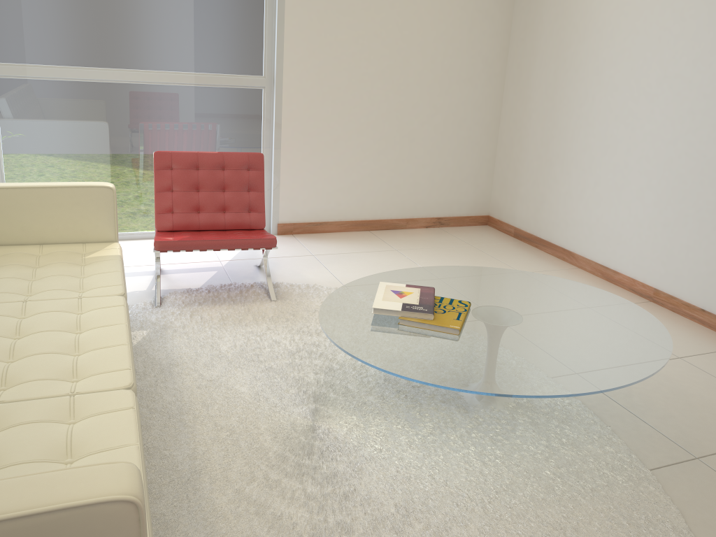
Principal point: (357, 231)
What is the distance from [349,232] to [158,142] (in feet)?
5.69

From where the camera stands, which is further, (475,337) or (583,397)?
(583,397)

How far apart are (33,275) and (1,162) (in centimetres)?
200

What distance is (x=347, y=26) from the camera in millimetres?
4905

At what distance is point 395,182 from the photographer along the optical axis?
543cm

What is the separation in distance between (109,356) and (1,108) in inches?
118

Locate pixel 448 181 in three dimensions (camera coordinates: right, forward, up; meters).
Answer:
(0.82, 5.64, 0.46)

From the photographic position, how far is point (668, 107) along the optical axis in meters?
3.98

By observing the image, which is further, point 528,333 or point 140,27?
point 140,27

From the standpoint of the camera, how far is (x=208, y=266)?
4.29m

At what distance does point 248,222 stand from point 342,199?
1.41m

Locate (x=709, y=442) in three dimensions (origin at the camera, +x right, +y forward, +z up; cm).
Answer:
(146, 257, -87)

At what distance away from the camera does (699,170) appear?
3.79 metres

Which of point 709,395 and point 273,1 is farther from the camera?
point 273,1

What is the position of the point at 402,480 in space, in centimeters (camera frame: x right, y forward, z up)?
(16, 220, -88)

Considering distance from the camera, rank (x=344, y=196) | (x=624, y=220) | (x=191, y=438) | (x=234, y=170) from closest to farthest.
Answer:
(x=191, y=438)
(x=234, y=170)
(x=624, y=220)
(x=344, y=196)

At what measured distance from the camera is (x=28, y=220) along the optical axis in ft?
10.1

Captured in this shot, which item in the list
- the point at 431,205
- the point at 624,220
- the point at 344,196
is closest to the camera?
the point at 624,220

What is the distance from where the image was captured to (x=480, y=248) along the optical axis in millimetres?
5132

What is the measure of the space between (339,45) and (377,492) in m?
3.67

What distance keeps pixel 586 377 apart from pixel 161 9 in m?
3.79

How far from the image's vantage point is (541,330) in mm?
2573

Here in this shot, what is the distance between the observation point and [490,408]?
2.70 meters
